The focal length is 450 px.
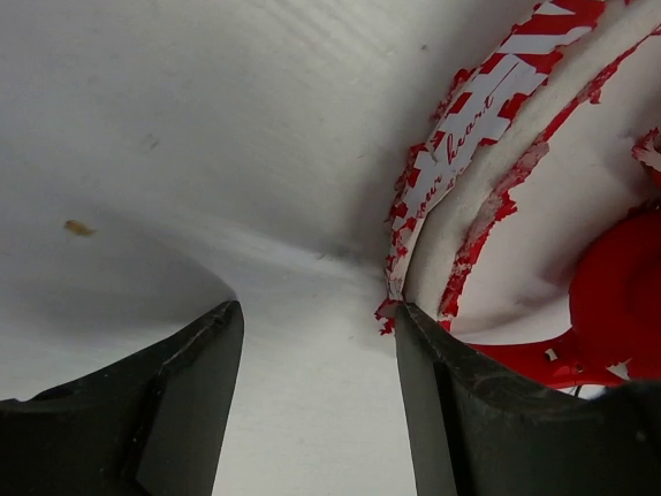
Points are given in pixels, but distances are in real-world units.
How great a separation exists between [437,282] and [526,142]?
49 millimetres

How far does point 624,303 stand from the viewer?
18.4 cm

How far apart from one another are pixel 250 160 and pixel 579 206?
145 mm

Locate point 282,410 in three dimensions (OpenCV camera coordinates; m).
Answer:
(-0.021, 0.071, 0.196)

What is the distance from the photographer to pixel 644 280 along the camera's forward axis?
0.18 meters

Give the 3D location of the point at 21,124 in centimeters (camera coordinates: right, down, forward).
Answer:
(-6.7, -2.7, 9.8)

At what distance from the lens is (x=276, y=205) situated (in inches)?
5.30

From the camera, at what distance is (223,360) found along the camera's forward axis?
129 mm

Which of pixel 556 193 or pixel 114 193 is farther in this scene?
pixel 556 193

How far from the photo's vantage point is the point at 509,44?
0.389 feet

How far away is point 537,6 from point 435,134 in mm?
43

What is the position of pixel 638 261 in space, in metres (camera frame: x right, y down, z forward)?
(0.131, 0.006, 0.189)

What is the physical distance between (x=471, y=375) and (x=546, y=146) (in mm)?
71

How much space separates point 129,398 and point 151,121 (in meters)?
0.07

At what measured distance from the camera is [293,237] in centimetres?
14.4

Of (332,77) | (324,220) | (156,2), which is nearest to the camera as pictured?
(156,2)

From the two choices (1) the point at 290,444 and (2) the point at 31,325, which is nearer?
(2) the point at 31,325

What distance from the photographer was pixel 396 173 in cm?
14.4

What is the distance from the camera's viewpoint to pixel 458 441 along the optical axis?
0.07 meters

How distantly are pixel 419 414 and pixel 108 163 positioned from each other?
0.10m

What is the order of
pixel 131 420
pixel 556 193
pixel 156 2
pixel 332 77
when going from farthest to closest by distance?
1. pixel 556 193
2. pixel 332 77
3. pixel 156 2
4. pixel 131 420

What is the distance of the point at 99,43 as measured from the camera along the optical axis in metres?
0.10
